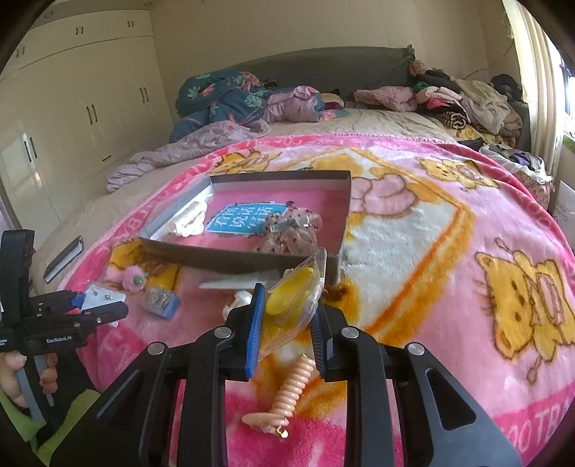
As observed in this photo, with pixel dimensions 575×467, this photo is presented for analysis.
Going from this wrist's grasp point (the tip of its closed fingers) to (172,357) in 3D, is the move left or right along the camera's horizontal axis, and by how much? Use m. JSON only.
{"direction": "left", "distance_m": 0.041}

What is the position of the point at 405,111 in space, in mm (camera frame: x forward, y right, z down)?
(1247, 877, -909)

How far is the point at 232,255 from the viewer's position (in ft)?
0.77

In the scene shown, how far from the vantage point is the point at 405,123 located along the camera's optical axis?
905 millimetres

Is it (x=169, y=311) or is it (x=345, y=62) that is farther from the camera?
(x=345, y=62)

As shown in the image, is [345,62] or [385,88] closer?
[385,88]

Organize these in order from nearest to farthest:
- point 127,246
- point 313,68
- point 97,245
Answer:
point 127,246 < point 97,245 < point 313,68

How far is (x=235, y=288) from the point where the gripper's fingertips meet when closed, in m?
0.09

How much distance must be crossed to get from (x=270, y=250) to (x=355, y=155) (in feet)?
1.36

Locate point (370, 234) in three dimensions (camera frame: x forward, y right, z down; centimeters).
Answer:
(28.2, 11.4, -0.3)

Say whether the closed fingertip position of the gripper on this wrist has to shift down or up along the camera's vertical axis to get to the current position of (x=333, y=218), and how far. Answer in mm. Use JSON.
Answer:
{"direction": "up", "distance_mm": 63}

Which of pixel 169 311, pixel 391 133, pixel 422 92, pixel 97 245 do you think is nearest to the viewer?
pixel 169 311

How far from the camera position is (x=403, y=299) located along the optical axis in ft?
0.62

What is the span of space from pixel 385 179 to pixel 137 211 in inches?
23.70

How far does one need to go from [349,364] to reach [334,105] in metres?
1.79

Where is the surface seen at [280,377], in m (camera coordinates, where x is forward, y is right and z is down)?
(0.163, -0.005, 0.122)

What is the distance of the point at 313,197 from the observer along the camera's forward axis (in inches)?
14.84

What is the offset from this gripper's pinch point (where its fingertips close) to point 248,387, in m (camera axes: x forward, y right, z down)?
(0.028, -0.034, 0.095)

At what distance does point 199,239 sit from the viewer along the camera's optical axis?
1.076 ft

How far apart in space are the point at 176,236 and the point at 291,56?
2.09m

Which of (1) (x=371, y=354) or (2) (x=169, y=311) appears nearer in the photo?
(1) (x=371, y=354)

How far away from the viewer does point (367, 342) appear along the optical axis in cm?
6.7

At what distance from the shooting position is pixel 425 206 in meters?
0.30

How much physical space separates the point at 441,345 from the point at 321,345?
0.512ft

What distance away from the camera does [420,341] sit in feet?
0.50

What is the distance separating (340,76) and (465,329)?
207.9 cm

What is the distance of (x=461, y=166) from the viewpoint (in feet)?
1.38
